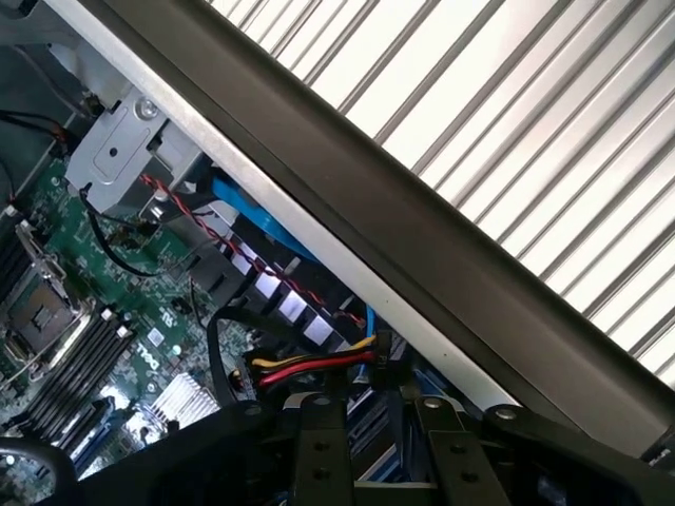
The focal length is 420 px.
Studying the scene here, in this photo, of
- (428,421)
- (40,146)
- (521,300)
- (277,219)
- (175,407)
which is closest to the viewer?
(428,421)

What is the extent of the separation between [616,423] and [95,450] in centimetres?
39.7

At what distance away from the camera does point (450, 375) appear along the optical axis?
5.93 inches

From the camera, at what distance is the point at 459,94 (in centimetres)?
32.2

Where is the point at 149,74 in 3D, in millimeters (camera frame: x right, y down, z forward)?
(-83, -81, 182)

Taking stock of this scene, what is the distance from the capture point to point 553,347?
0.469ft

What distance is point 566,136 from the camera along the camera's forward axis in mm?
306

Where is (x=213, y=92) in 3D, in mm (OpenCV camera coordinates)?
(-52, -69, 173)

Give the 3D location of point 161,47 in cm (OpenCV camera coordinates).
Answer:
(-7.6, -9.1, 17.9)

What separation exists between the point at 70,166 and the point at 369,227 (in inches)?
9.01

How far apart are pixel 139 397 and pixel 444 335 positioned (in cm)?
30.6

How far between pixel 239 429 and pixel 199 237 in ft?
0.934

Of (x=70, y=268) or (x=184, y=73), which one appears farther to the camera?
(x=70, y=268)

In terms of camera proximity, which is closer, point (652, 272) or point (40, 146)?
point (652, 272)

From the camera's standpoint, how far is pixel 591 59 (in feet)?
0.992

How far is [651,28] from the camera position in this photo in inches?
11.55

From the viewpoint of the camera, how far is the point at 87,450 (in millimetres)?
363

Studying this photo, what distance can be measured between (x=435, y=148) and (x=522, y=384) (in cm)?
22.3

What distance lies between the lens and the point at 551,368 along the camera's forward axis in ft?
0.467

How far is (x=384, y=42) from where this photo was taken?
335 millimetres

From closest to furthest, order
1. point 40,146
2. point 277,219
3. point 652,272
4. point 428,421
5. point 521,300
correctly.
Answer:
point 428,421
point 521,300
point 277,219
point 652,272
point 40,146

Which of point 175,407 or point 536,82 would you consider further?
point 175,407

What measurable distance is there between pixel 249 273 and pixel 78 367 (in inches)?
9.03
